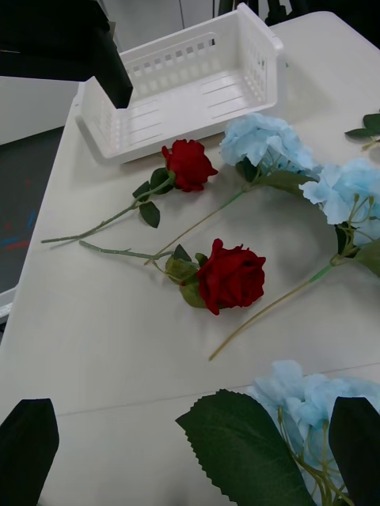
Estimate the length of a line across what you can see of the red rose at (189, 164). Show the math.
Real span ≈ 9.0 cm
Edges: (176, 140), (203, 189)
Span in pixels = √((203 − 176)² + (189 − 140)²) = 56 px
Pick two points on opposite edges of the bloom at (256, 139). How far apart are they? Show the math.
Real span ≈ 9.8 cm
Edges: (225, 137), (302, 144)
Span in pixels = √((302 − 225)² + (144 − 137)²) = 77 px
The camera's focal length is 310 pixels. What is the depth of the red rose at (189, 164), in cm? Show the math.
Distance = focal length × real span ÷ span in pixels = 310 × 9.0 ÷ 56 = 49.8 cm
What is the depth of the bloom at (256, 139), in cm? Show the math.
Distance = focal length × real span ÷ span in pixels = 310 × 9.8 ÷ 77 = 39.5 cm
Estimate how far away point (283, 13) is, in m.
0.821
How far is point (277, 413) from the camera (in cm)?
24.0
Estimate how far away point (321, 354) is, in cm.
31.8
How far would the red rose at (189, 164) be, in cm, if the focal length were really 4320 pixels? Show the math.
Distance = focal length × real span ÷ span in pixels = 4320 × 9.0 ÷ 56 = 694.3 cm
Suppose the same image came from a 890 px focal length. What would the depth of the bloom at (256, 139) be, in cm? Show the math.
Distance = focal length × real span ÷ span in pixels = 890 × 9.8 ÷ 77 = 113.3 cm
